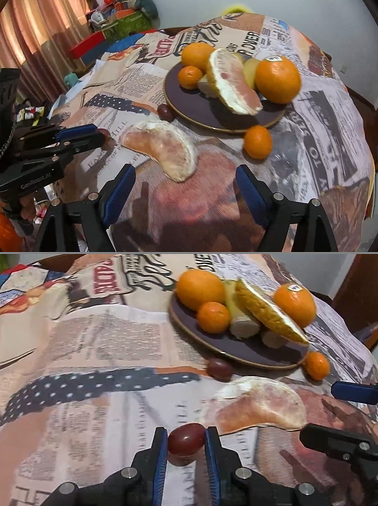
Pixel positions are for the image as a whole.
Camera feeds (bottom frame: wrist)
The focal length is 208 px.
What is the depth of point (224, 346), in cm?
22.5
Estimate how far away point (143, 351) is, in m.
0.198
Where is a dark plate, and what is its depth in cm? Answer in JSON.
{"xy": [241, 351], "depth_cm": 22.3}
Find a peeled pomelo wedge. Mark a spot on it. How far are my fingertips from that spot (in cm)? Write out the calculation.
Where the fingertips would meet: at (187, 435), depth ≈ 13.1 cm
Peeled pomelo wedge: at (258, 408), depth ≈ 16.6 cm
Ahead = object depth - fingertip depth = 16.6 - 13.1 = 3.5 cm
Right of the fingertips ≈ 5.9 cm
Down from the fingertips ≈ -1.2 cm
Distance = √(ahead² + right² + down²) = √(3.5² + 5.9² + (-1.2)²) = 7.0 cm
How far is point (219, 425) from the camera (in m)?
0.153
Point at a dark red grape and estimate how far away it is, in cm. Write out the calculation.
Pixel: (186, 442)
Opposite edges: (187, 423), (187, 456)
Span in pixels = 456 - 423 = 33 px
Real span ≈ 2.0 cm
Distance from the camera = focal length · real span / span in pixels = 208 · 2.0 / 33 = 12.6 cm
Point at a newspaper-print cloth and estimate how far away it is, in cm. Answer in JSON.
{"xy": [79, 352], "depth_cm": 17.8}
